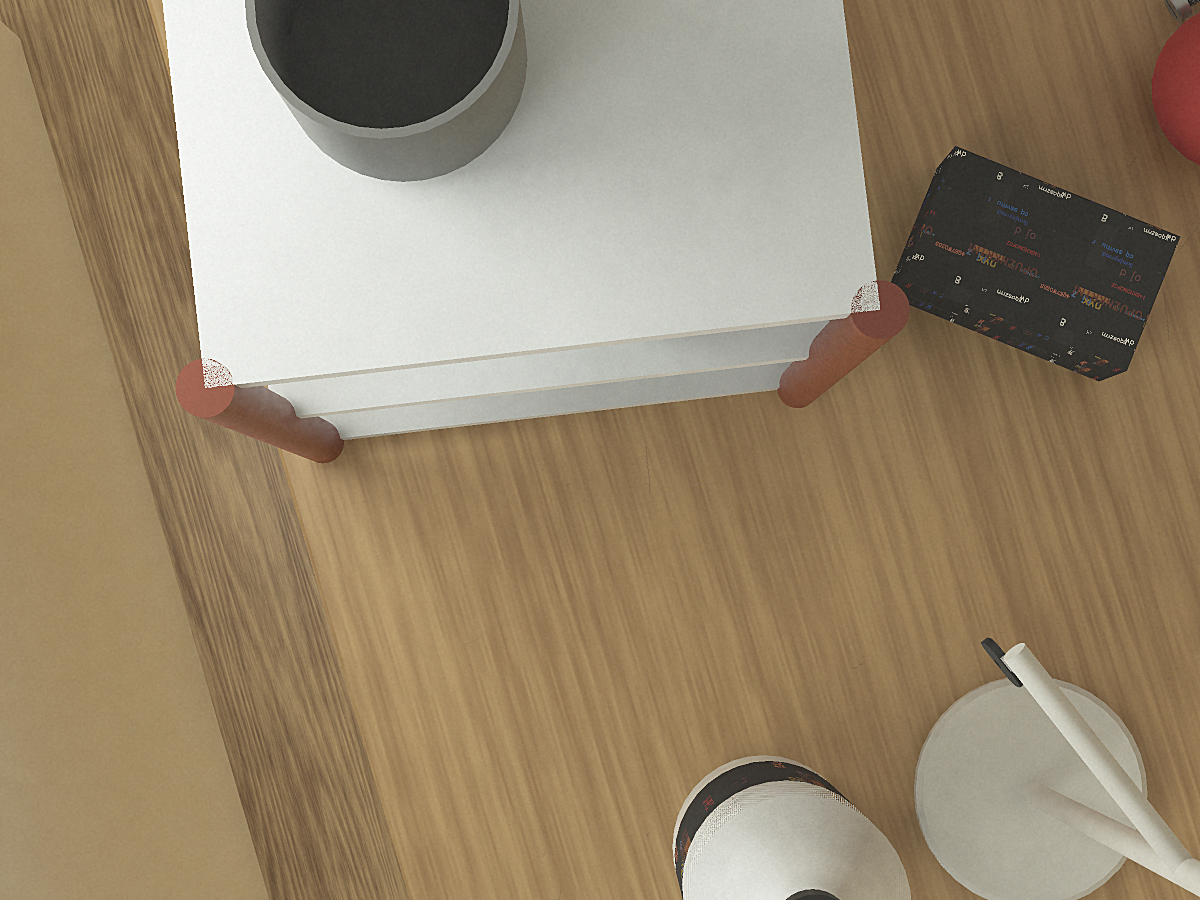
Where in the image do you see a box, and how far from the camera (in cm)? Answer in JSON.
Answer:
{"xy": [1033, 265], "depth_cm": 121.8}

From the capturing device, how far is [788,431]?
1285mm

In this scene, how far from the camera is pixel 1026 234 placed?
3.999 ft

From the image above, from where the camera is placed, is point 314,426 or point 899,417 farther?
point 899,417

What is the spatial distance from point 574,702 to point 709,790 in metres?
0.102

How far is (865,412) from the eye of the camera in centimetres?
128.6

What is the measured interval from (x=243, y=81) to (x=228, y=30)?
0.018 m

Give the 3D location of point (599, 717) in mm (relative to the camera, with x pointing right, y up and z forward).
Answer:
(0, -129, 1279)

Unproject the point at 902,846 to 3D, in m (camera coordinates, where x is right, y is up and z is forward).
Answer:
(0.145, -0.191, 1.276)

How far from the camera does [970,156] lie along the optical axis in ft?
4.005

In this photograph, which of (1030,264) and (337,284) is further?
(1030,264)

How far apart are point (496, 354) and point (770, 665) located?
1.367 feet

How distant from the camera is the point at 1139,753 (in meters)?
1.267

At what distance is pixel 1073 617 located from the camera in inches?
50.44

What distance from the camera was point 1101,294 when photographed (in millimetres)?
1218

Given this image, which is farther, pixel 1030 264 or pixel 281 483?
pixel 281 483

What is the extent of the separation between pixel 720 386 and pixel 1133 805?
0.403 m

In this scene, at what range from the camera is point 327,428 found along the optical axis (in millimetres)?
1212
